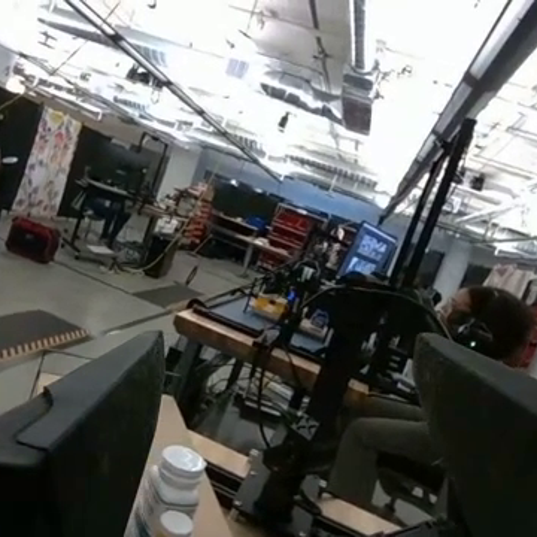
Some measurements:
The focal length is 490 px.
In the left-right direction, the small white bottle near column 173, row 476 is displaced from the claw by 0.080 metres left.
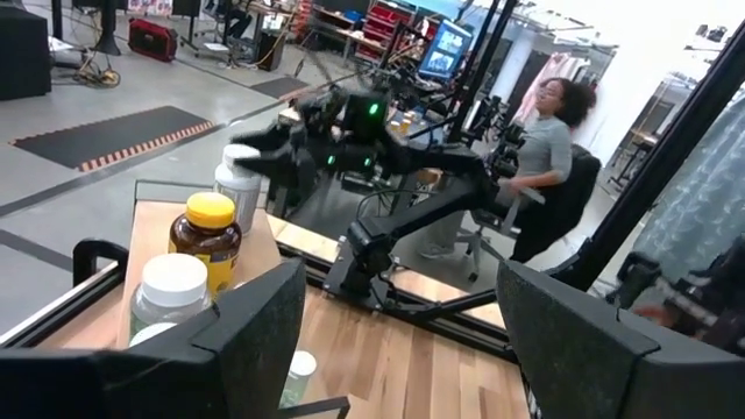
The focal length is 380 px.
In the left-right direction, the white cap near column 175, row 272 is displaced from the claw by 0.181 metres left.
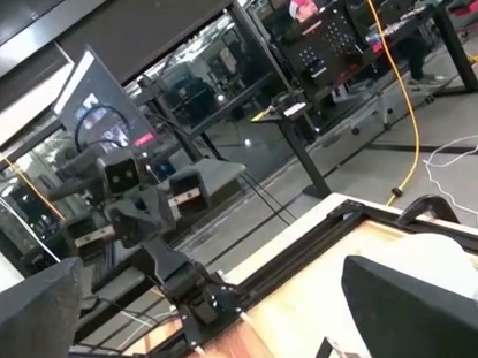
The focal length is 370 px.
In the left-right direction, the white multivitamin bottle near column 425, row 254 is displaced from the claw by 0.120 metres right.
